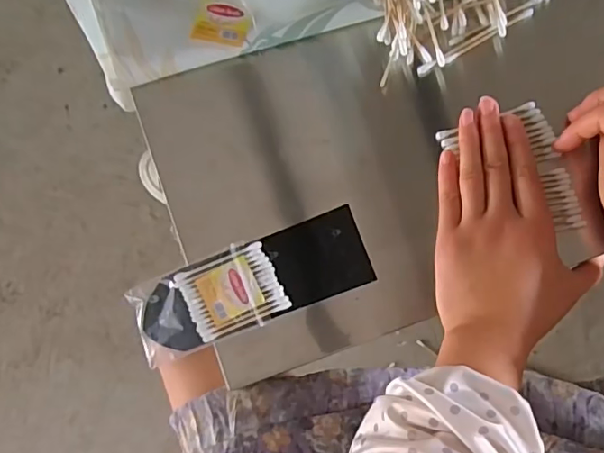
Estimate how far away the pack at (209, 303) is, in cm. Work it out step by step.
Endpoints: (137, 329), (275, 273)
Physical span ≈ 11.2 cm
Span in pixels = √((275 − 137)² + (329 − 273)²) = 149 px
Focal length ≈ 520 px
Distance = focal length × physical span ÷ span in pixels = 520 × 11.2 ÷ 149 = 39.1 cm
